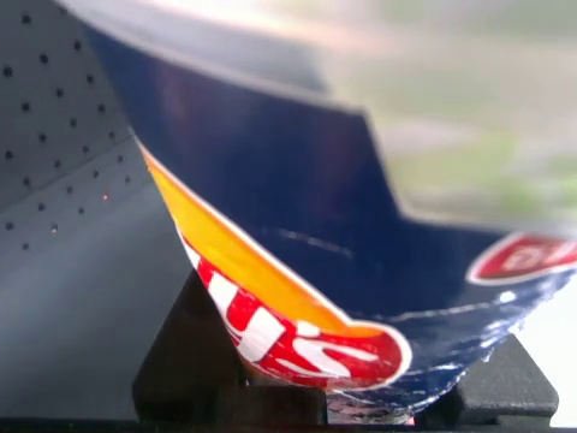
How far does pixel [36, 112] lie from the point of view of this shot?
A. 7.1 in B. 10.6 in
B.
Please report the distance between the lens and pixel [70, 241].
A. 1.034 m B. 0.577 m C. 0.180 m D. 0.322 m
D.
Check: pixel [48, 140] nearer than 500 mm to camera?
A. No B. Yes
B.
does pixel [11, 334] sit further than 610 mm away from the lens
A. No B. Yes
A.
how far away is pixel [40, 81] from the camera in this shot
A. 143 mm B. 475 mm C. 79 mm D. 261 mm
D.
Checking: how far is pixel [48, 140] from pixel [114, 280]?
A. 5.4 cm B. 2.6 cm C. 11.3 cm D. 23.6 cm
C.
